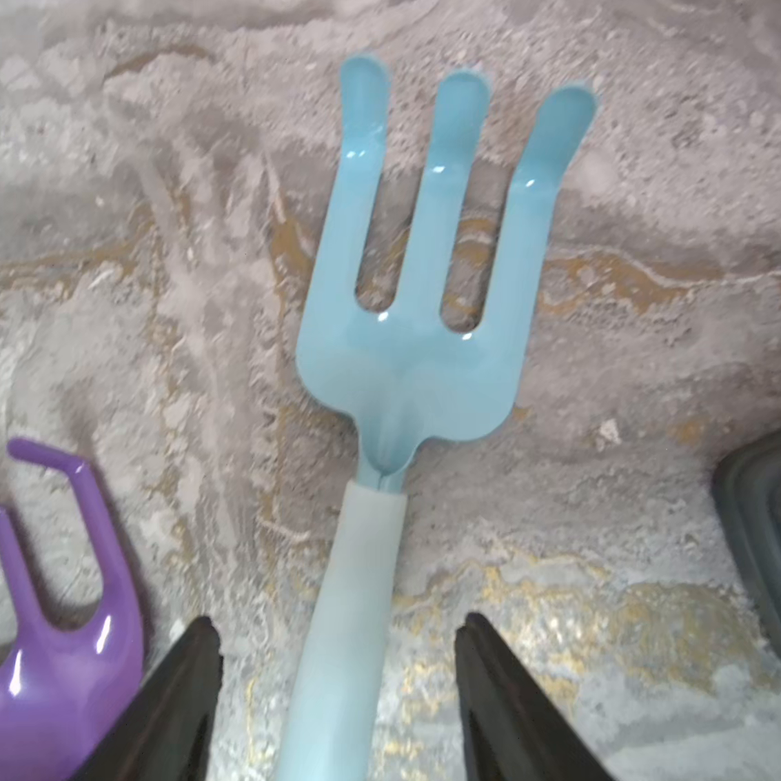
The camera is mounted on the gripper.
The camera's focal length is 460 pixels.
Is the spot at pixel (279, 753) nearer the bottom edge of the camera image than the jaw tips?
yes
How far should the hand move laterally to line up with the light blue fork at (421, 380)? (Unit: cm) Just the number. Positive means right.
+2.3
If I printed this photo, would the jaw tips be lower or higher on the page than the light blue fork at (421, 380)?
lower
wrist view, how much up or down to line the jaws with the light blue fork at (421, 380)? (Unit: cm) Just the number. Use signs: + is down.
-2.5
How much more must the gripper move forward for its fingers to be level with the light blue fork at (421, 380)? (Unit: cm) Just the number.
6.2
